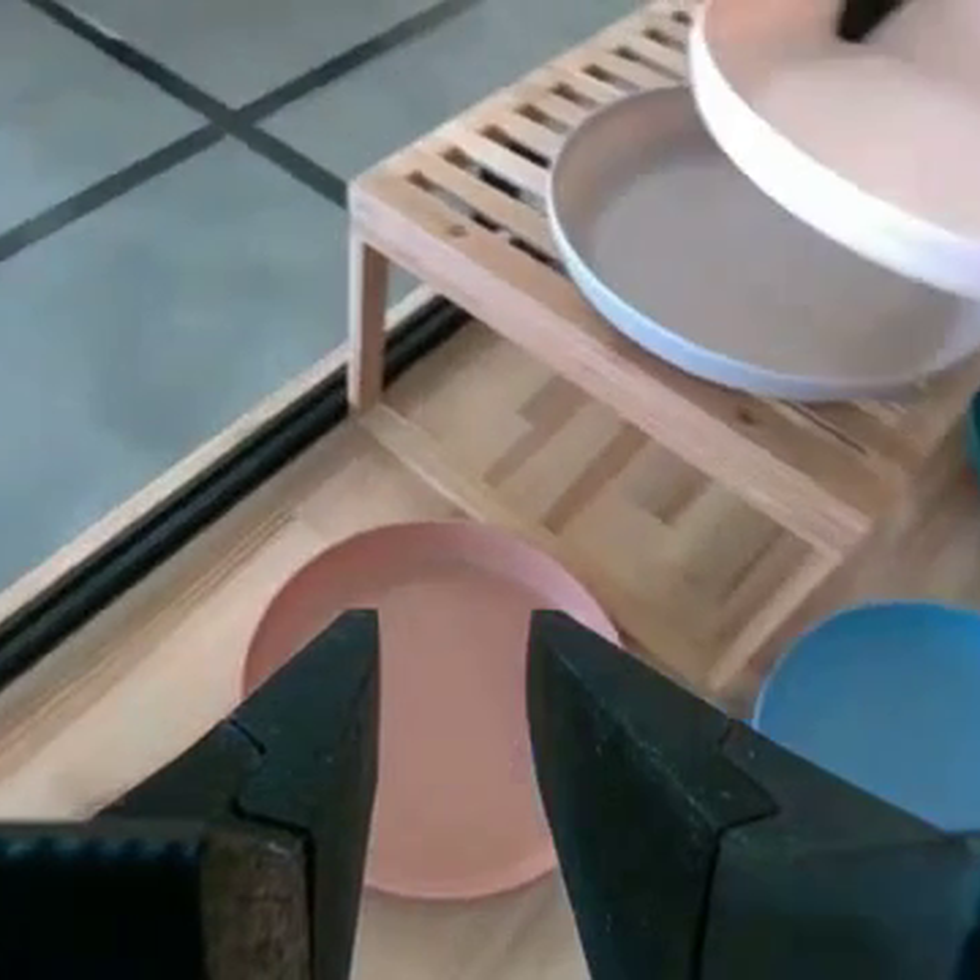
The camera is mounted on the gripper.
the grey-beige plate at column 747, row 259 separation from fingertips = 30.9 cm
